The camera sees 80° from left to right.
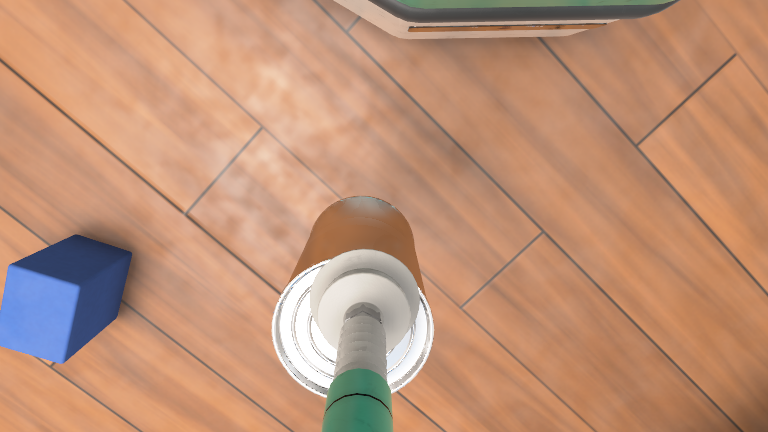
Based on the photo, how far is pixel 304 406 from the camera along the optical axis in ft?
1.722

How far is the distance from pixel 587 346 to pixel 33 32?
2.078 feet

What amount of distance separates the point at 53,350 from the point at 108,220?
130 mm

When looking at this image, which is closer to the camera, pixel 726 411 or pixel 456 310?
pixel 456 310

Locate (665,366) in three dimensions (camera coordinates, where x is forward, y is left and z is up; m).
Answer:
(0.518, -0.316, -0.169)

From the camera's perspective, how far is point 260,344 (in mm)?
504

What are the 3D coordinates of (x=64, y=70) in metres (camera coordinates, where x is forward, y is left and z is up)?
(0.430, 0.297, 0.135)

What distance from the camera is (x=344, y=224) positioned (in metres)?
0.231

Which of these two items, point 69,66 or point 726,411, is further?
point 726,411

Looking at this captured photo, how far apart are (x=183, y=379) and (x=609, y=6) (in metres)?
0.527

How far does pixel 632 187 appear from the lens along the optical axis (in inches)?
18.34

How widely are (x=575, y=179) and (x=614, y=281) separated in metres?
0.122

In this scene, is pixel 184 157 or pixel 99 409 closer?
pixel 184 157

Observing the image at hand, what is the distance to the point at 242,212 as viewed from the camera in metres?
0.466

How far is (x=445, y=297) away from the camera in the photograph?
49.3 centimetres

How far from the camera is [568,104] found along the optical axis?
0.444 meters

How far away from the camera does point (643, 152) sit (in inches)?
17.99

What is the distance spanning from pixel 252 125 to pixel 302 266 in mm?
286

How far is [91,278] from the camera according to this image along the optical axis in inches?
16.00

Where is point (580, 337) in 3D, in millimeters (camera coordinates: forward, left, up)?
(508, -216, -134)

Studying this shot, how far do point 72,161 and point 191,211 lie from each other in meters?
0.121
